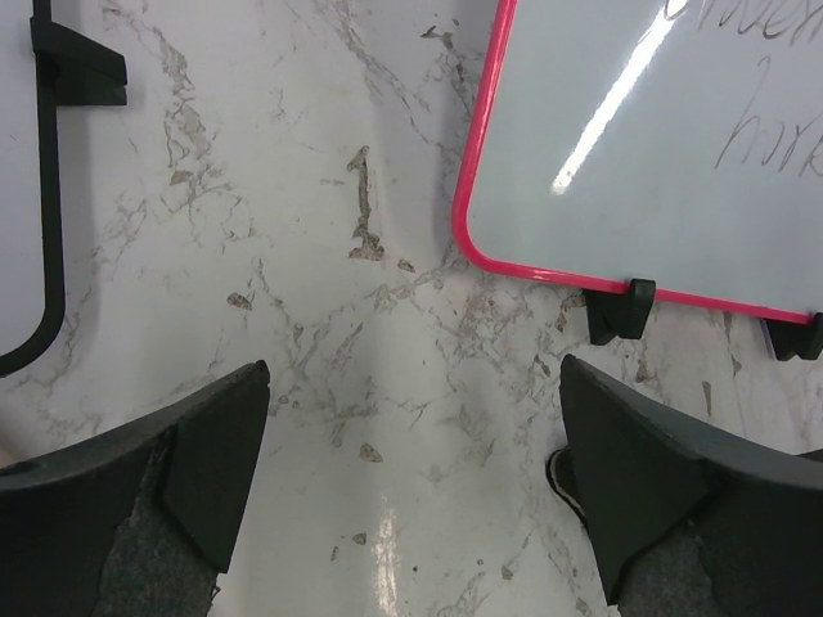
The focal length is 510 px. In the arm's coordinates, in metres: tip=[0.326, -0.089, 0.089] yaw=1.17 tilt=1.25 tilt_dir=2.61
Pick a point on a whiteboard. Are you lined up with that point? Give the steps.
Whiteboard: at (647, 135)
Spot straight below the gripper: (348, 412)
Offset right in the picture ≈ 0.118 m
Offset up in the picture ≈ 0.124 m
Picture right, in the arm's axes = (cos(yaw), sin(yaw)) = (cos(1.17), sin(1.17)) = (0.390, 0.921)
Picture up, in the arm's axes = (-sin(yaw), cos(yaw)) = (-0.921, 0.390)
Move = offset right × picture right + offset up × picture up = 0.118 × (0.390, 0.921) + 0.124 × (-0.921, 0.390) = (-0.068, 0.157) m
New position = tip + move = (0.326, -0.089) + (-0.068, 0.157) = (0.258, 0.068) m
Length of the move = √((-0.068)² + 0.157²) = 0.171 m
Lined up (within 0.02 m)? 0.171 ≥ 0.02, so no
